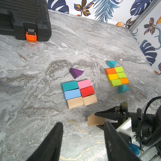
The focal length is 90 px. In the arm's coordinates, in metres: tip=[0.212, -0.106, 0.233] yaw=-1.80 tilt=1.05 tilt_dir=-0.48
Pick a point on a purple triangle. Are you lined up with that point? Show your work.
Purple triangle: pixel (77, 72)
Going straight down, the gripper lands at: (55, 131)
Offset right in the picture: about 0.056 m
Offset up in the picture: about 0.202 m
Picture right, in the arm's axes = (cos(yaw), sin(yaw)) = (cos(-1.80), sin(-1.80)) = (-0.227, -0.974)
Picture up, in the arm's axes = (-sin(yaw), cos(yaw)) = (0.974, -0.227)
Move = offset right * picture right + offset up * picture up = 0.056 * (-0.227, -0.974) + 0.202 * (0.974, -0.227) = (0.184, -0.100) m
Target = tip + move = (0.212, -0.106) + (0.184, -0.100) = (0.396, -0.206) m
Distance to move = sqrt(0.184^2 + (-0.100)^2) = 0.209 m
Lined up (within 0.02 m)? 0.209 >= 0.02, so no
